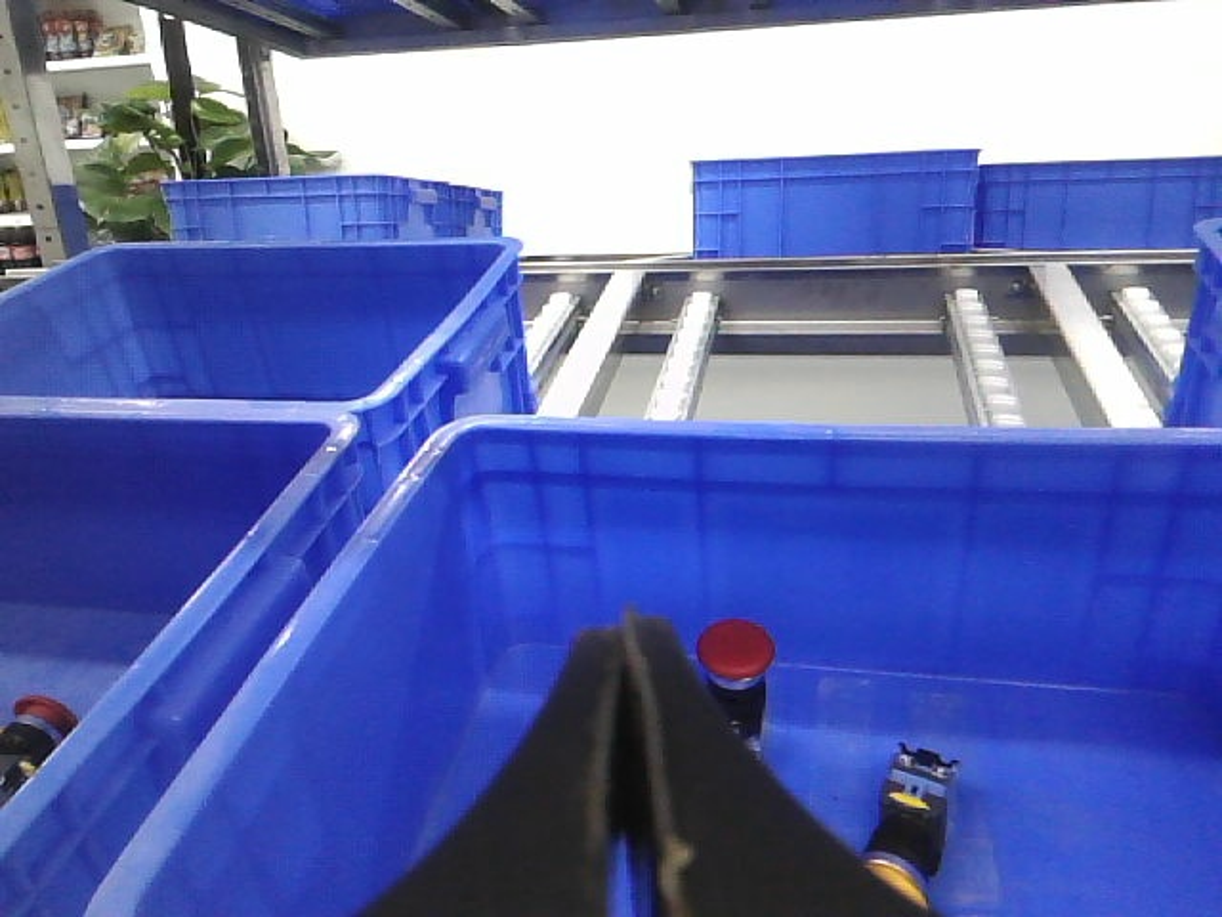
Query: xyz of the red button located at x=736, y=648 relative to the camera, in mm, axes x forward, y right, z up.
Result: (471, 65, -106)
